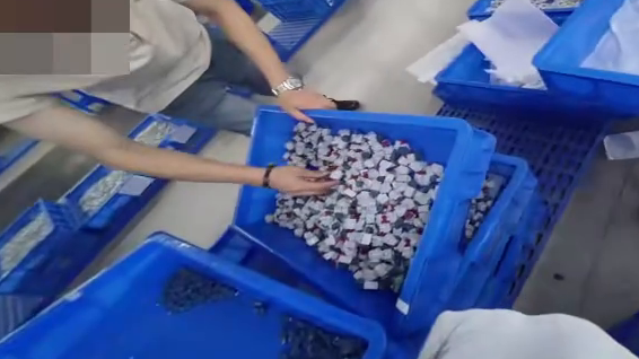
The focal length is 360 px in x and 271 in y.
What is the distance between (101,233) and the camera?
2869 millimetres

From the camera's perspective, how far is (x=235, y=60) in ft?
3.733

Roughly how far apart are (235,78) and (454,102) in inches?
29.48

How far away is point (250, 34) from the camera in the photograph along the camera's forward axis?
0.739 m

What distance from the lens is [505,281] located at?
35.60 inches

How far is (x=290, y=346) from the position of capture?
0.688 metres

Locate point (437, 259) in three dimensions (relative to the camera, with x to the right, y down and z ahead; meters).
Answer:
(0.178, 0.159, 0.566)

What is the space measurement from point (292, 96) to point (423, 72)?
3.410 ft

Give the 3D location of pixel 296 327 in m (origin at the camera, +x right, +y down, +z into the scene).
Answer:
(-0.024, 0.303, 0.695)

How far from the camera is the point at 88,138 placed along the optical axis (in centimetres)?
75.8

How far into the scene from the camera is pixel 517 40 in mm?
968

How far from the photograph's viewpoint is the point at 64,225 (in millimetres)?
2846

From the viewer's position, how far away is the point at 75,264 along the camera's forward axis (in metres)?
2.872

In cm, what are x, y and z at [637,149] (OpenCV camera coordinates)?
(95.7, -9.4, 89.9)

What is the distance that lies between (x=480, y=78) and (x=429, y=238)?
847 mm

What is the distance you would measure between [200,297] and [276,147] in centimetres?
44.3
